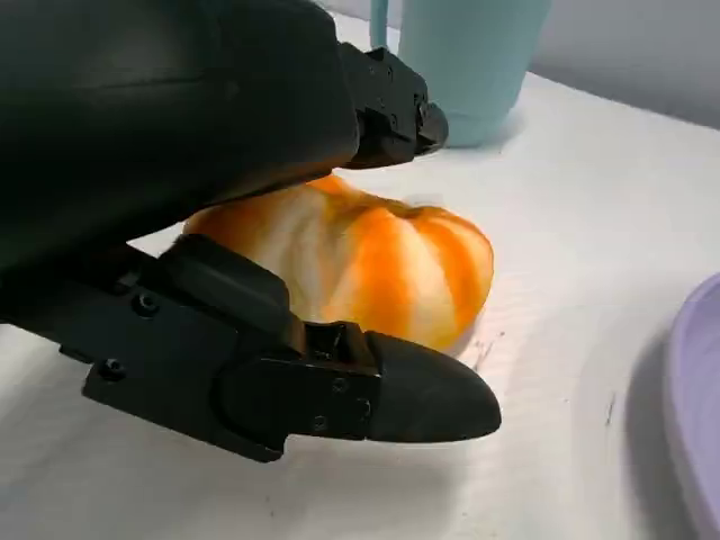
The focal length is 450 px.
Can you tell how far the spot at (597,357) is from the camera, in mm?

Roughly 157 mm.

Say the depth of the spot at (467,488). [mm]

It's about 123 mm away.

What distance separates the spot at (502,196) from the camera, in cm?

Close to 22.4 cm.

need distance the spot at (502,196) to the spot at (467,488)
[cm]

Looks like 14.8 cm.

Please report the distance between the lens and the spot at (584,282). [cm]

The spot at (584,282) sits about 18.3 cm away.

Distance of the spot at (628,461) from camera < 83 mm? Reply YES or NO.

NO

